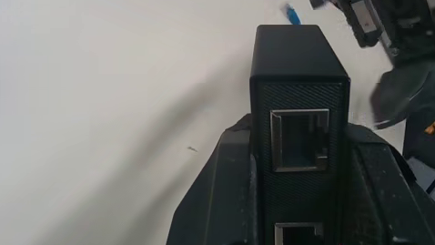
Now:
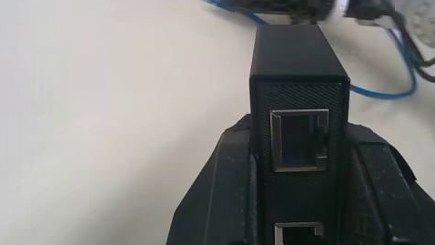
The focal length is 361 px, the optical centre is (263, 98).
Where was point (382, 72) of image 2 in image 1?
hidden
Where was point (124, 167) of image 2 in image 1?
[23, 173]
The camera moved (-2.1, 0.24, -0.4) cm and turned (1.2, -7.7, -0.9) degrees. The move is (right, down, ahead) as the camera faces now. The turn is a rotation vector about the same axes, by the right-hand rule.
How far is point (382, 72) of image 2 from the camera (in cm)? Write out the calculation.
In image 1: hidden, so can't triangulate
Estimated depth: about 43.9 cm
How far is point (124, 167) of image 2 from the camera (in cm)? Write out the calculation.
In image 1: (23, 173)
Lens distortion: small
Without the rotation = (23, 173) rotated by (-1.2, 7.7, 0.9) degrees = (86, 172)
Parallax in x = 86 - 124 = -38 px
Pixels from centre = 86 - 263 = -177 px
Depth = (focal length * move right - pixels from centre * move ahead) / parallax = (361 * (-2.1) - (-177) * (-0.4)) / (-38) = (-758.1 - 70.8) / (-38) = -828.9 / (-38) = 21.8 cm
